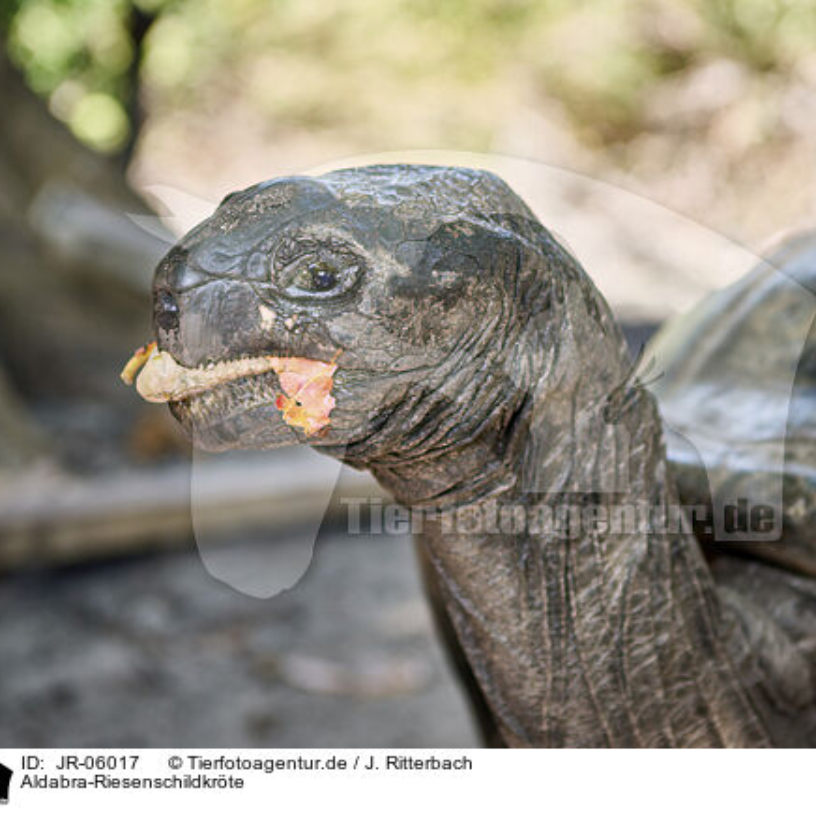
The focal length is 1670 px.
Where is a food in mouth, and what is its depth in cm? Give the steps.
Position in the image: (191, 382)
Opposite edges: (124, 367), (334, 397)
Apparent size = sqrt((334 - 124)^2 + (397 - 367)^2) = 212 px
Real size ≈ 7.0 cm
Distance = focal length * real size / apparent size = 1670 * 7.0 / 212 = 55.1 cm
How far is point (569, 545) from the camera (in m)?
0.62
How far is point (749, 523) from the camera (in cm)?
67.9
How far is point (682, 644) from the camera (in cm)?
64.1
